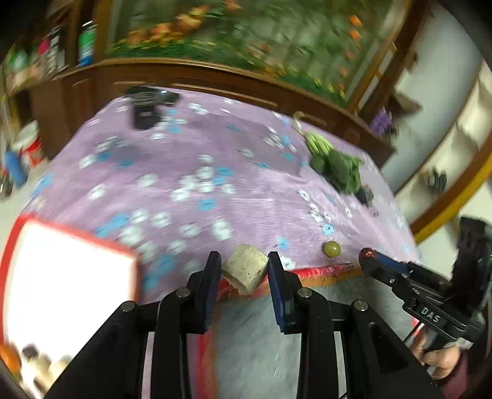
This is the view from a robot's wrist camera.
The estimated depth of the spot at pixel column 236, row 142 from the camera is 35.8 centimeters.
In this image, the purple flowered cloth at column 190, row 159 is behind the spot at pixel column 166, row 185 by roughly 4.6 centimeters.
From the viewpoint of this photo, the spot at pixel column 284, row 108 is 109.3 centimeters away.
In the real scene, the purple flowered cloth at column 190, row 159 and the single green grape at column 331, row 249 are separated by 25.5 centimeters, point to point.
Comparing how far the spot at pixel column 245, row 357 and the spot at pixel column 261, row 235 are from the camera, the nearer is the spot at pixel column 245, row 357.
